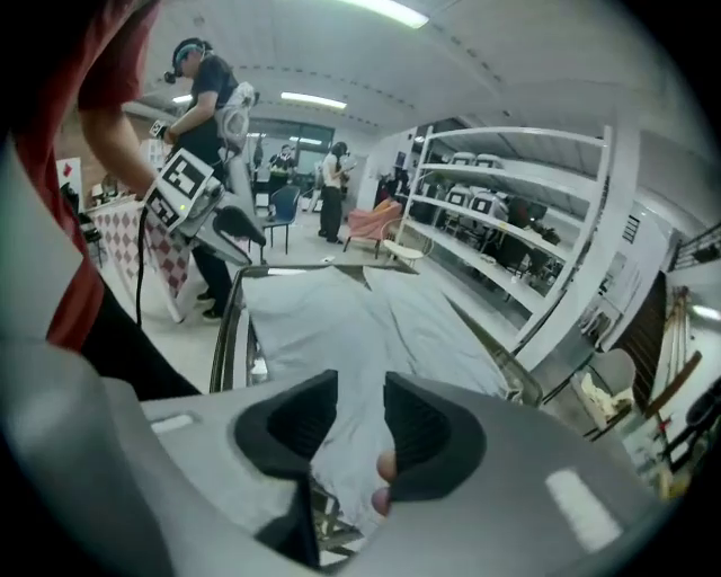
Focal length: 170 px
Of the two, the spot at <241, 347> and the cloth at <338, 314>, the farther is the cloth at <338, 314>.
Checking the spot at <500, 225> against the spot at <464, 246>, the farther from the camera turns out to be the spot at <464, 246>.
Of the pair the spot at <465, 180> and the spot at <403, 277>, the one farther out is the spot at <465, 180>.
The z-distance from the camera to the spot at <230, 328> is 26 cm.
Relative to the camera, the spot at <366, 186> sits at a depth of 452 cm.
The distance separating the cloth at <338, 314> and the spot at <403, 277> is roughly 32 cm.
